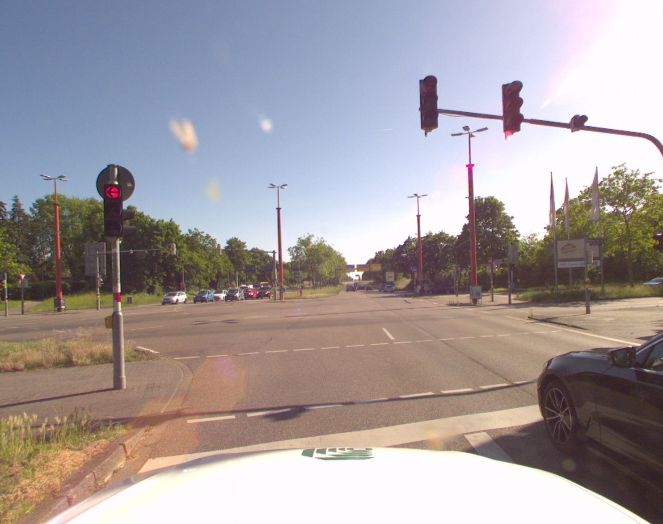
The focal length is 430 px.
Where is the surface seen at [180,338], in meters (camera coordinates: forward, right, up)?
(13.19, -4.62, -2.35)

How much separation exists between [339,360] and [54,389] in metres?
5.11

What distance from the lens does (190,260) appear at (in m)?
77.1

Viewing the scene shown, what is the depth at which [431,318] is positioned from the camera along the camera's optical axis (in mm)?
18889

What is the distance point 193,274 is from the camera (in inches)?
3000

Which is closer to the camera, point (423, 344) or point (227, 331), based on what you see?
point (423, 344)

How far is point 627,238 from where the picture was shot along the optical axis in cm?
3701

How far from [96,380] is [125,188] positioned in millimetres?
3315

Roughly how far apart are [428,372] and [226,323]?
12.5 meters

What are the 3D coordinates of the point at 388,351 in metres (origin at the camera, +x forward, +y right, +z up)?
(10.02, 1.32, -2.08)

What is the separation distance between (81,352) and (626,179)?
4154 centimetres

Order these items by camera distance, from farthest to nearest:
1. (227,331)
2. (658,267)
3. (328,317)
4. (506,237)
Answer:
(658,267) → (506,237) → (328,317) → (227,331)

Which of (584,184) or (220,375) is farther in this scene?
(584,184)

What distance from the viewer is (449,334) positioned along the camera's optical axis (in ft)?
42.8

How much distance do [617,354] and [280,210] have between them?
46.6 metres

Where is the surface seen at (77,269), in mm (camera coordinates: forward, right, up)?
(76425, -44827, -1485)

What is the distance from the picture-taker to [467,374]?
7.30 meters

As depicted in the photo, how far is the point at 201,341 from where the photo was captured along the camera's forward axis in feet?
41.3

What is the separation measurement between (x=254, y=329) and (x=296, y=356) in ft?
21.3

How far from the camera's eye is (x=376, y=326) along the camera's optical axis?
15.6m

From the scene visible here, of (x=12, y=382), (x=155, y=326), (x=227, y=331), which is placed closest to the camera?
(x=12, y=382)

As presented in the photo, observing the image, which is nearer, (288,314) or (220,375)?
(220,375)

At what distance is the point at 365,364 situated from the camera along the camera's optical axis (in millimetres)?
8441
